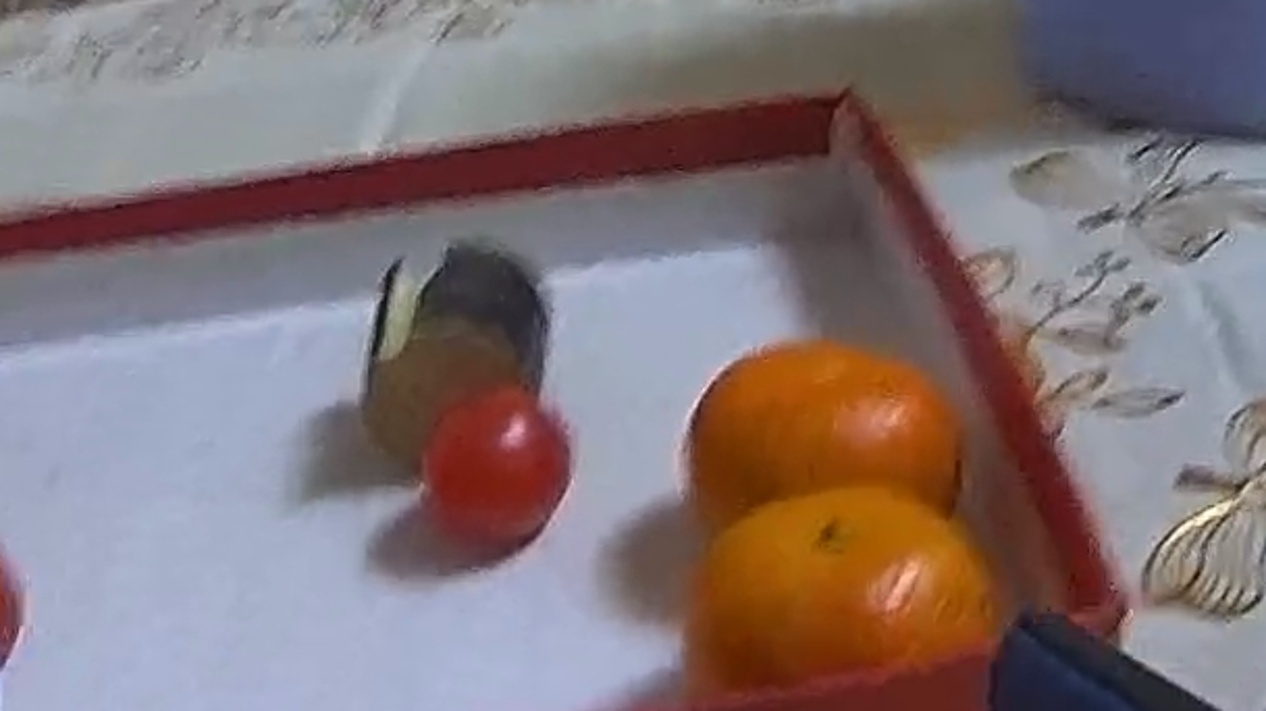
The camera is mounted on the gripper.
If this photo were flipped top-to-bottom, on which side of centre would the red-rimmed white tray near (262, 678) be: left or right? left
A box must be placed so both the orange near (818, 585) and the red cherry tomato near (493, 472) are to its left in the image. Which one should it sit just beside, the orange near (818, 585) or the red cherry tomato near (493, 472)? the orange
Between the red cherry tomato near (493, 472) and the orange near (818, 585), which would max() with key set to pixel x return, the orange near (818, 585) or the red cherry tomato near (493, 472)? the orange
